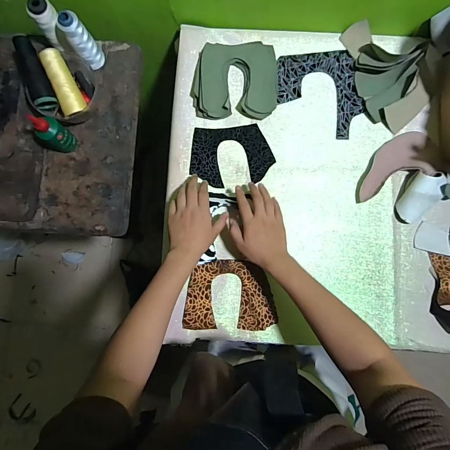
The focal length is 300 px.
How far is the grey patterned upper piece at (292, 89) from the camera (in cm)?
58.8
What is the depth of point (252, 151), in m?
0.578
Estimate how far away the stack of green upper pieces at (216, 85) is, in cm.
57.8
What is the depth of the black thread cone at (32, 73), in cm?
52.5
